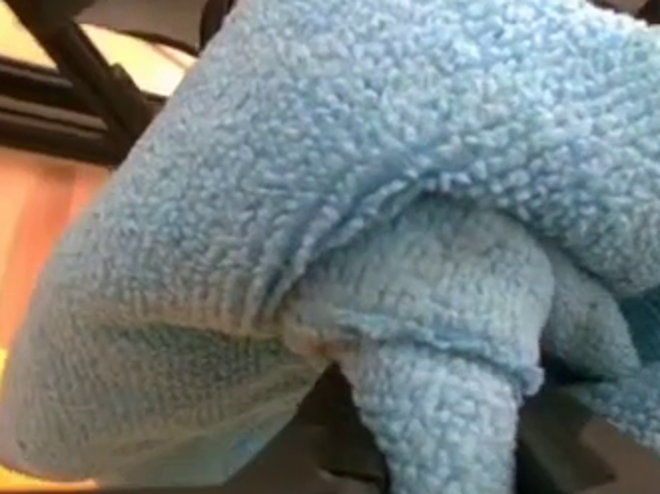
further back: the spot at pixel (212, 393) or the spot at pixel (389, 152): the spot at pixel (212, 393)
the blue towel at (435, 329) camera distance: 7.1 cm
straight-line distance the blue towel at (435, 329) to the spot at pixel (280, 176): 2.5 cm
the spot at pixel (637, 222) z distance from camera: 7.2 cm
